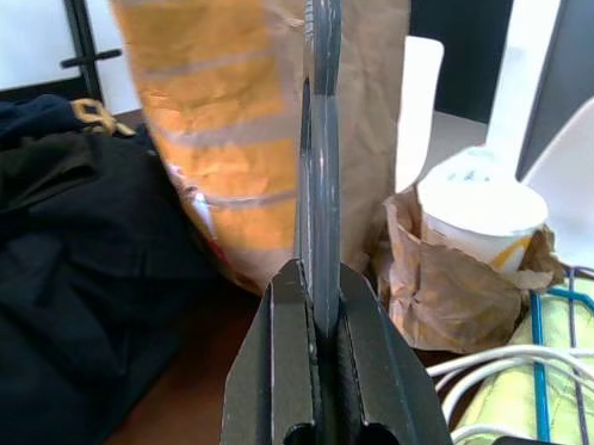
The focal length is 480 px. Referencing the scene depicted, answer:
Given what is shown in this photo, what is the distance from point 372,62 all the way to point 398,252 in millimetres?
142

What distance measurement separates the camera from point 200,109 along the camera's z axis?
0.310 m

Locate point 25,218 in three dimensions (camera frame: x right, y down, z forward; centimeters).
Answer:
(-18.9, -0.3, 32.4)

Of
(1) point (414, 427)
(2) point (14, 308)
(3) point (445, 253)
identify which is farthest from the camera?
(3) point (445, 253)

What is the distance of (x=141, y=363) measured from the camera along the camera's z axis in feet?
1.195

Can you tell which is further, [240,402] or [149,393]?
[149,393]

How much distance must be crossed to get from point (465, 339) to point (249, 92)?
0.245m

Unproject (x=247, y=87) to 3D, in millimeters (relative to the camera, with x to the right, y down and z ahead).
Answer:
(-32, -89, 309)

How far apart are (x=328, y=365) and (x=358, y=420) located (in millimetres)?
16

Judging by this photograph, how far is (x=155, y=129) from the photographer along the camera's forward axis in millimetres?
339

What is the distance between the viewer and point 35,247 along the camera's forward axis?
31.7cm

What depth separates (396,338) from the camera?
0.079m

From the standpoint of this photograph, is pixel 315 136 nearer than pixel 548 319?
Yes

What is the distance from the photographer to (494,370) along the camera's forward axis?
333 millimetres

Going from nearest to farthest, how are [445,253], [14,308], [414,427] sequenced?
[414,427] < [14,308] < [445,253]

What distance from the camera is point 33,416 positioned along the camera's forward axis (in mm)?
289

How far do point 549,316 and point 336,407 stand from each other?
35.3 centimetres

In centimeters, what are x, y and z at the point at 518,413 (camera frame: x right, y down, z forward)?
(13.6, 11.7, 30.4)

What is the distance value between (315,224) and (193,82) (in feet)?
0.837

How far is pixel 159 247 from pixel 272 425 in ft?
1.045

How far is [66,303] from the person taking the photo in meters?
0.312

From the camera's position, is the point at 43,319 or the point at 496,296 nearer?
the point at 43,319

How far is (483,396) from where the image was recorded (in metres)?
0.322
